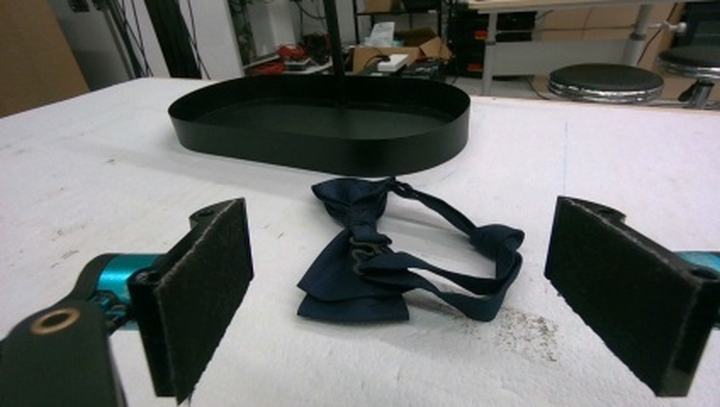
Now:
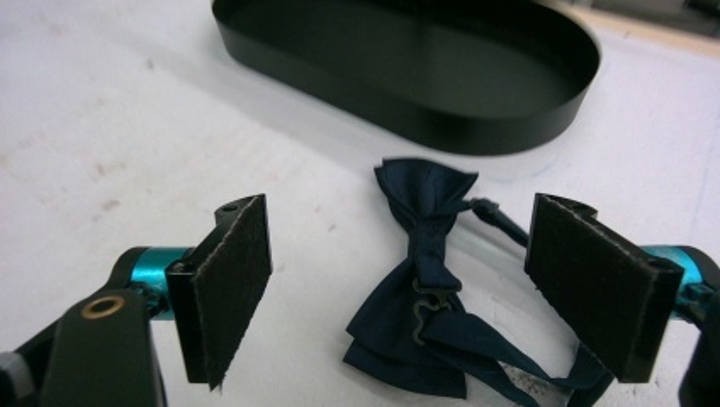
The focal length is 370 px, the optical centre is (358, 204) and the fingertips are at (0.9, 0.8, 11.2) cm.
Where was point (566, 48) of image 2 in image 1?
[450, 104]
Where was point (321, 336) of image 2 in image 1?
[275, 306]
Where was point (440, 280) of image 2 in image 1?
[372, 237]
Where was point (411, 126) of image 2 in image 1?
[339, 160]
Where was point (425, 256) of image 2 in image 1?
[358, 225]
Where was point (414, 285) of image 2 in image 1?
[350, 241]
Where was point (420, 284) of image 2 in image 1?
[355, 239]
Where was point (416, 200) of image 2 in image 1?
[347, 195]
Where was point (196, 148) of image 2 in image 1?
[153, 205]
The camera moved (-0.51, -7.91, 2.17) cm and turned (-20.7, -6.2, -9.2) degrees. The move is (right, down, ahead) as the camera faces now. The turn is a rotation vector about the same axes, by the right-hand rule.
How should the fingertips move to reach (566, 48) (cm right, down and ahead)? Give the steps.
Match in image 1: (450, 104)
Lens distortion: small
With the camera's turn undone = (450, 104) rotated by (20.7, 6.2, 9.2) degrees = (547, -45)
Shift in y = -45 - 48 = -93 px
Pixels from centre = -45 - 204 = -249 px
Depth = (focal length * move down - pixels from centre * move ahead) / shift = (370 * (-7.91) - (-249) * 2.17) / (-93) = (-2926.7 - (-540.33)) / (-93) = -2386.37 / (-93) = 25.7 cm
Right of the camera: about 14.6 cm
Down from the camera: about -11.0 cm
From the fingertips = (right, down, depth) - fingertips = (14.6, -11.0, 25.7) - (0.9, 0.8, 11.2) = (13.7, -11.8, 14.5) cm
Between the fingers? no
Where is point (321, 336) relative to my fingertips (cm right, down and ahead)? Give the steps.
Match in image 1: (275, 306)
Lens distortion: small
With the camera's turn undone = (275, 306) rotated by (20.7, 6.2, 9.2) degrees = (314, 159)
Shift in y = 159 - 336 = -177 px
Pixels from centre = 159 - 204 = -45 px
Depth = (focal length * move down - pixels from centre * move ahead) / shift = (370 * (-7.91) - (-45) * 2.17) / (-177) = (-2926.7 - (-97.65)) / (-177) = -2829.05 / (-177) = 16.0 cm
Right of the camera = (x - centre x) * depth / focal length = (321 - 358) * 16.0 / 370 = -1.6 cm
Down from the camera = (y - centre y) * depth / focal length = (336 - 204) * 16.0 / 370 = 5.7 cm
From the fingertips = (right, down, depth) - fingertips = (-1.6, 5.7, 16.0) - (0.9, 0.8, 11.2) = (-2.5, 4.9, 4.8) cm
Between the fingers? no
